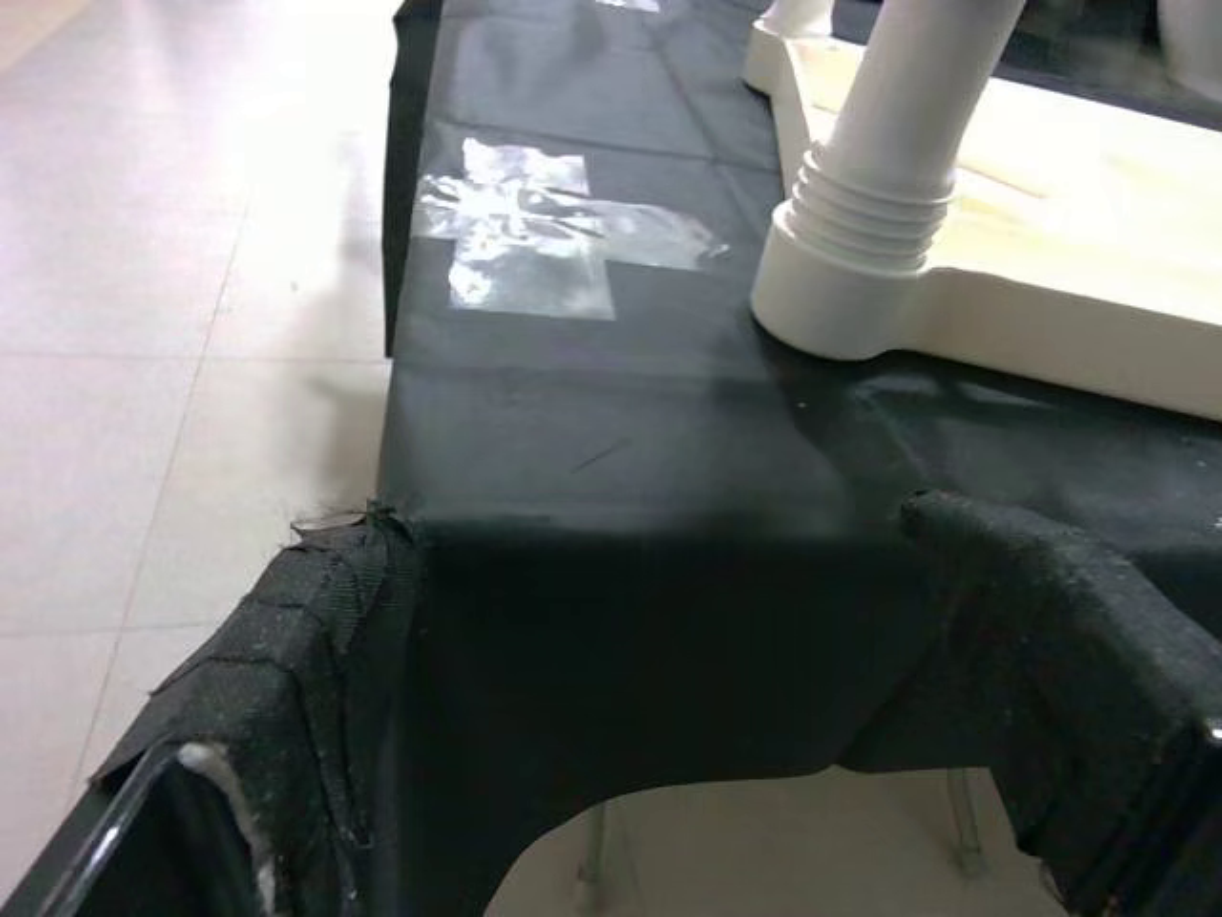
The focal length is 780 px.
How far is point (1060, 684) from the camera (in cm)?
7.2
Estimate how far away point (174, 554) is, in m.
0.89
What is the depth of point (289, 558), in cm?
8.2
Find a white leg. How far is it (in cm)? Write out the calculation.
Position in the image: (850, 239)
Endpoints: (828, 143), (951, 189)
Size in the image = sqrt((951 - 828)^2 + (189 - 143)^2) = 131 px
Actual size ≈ 3.6 cm
Distance from the camera = focal length * actual size / size in the image = 780 * 3.6 / 131 = 21.4 cm
